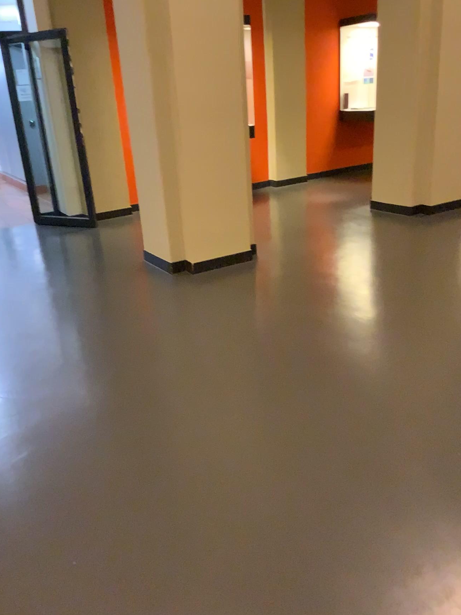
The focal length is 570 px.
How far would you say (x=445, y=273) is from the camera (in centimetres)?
411

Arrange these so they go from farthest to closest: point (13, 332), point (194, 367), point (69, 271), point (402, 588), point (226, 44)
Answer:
point (69, 271) > point (226, 44) > point (13, 332) > point (194, 367) > point (402, 588)

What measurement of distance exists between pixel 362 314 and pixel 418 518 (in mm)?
1765

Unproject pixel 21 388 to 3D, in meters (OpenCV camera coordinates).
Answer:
(-1.07, 0.42, 2.91)

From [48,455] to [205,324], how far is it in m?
1.41

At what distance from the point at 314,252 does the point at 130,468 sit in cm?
300

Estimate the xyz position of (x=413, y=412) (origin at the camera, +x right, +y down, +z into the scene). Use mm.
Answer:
(797, 457, 2471)

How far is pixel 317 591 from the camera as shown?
1.65m

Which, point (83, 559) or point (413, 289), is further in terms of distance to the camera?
point (413, 289)

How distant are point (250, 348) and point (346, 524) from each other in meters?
1.40

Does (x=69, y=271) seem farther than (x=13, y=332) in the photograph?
Yes

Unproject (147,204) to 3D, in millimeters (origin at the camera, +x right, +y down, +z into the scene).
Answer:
(-677, -832, 4566)

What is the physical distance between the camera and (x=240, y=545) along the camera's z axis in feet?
5.99

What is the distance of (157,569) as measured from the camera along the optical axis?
176 centimetres

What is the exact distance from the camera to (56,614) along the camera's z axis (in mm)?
1624

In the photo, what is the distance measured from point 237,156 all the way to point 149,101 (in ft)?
2.60

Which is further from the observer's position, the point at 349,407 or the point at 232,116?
the point at 232,116

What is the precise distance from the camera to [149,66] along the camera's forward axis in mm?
4009

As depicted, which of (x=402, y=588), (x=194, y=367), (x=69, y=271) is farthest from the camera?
(x=69, y=271)

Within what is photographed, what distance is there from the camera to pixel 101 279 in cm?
448

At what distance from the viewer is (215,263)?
4653mm

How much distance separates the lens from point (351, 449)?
2.26m

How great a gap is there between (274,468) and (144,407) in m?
0.77
